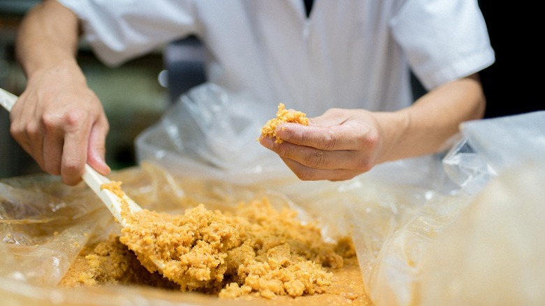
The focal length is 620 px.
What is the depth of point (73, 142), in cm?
62.0
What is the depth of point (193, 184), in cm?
76.6
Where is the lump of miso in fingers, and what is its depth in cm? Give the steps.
Pixel: (283, 119)
Opposite edges: (261, 133), (302, 112)
Apparent size = √((302 − 261)² + (133 − 112)²) = 46 px
Actual size ≈ 4.0 cm
Distance from the camera = focal length × actual size ÷ apparent size = 620 × 4.0 ÷ 46 = 53.9 cm
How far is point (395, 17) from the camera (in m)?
0.77
